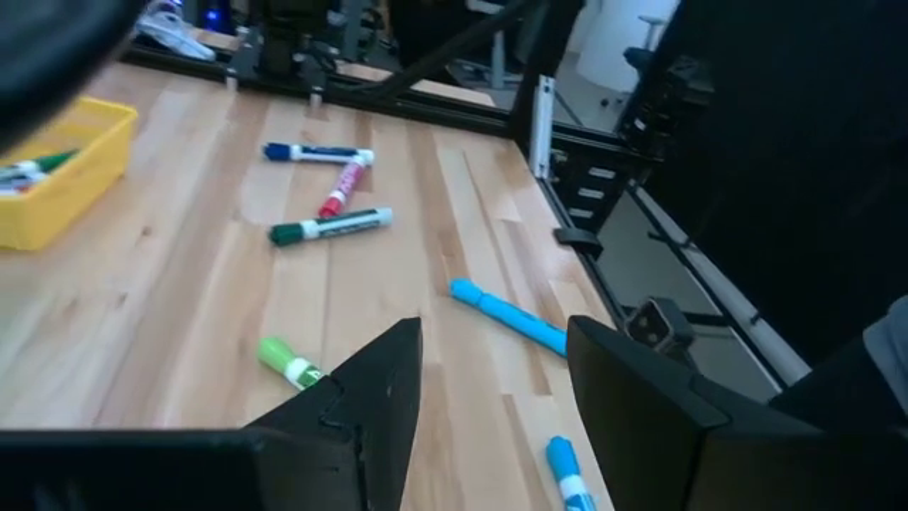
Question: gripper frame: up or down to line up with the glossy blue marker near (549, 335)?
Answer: Down

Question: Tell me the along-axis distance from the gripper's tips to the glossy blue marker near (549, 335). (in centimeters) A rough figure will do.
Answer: 25 centimeters

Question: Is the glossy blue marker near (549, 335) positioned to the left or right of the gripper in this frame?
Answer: Right

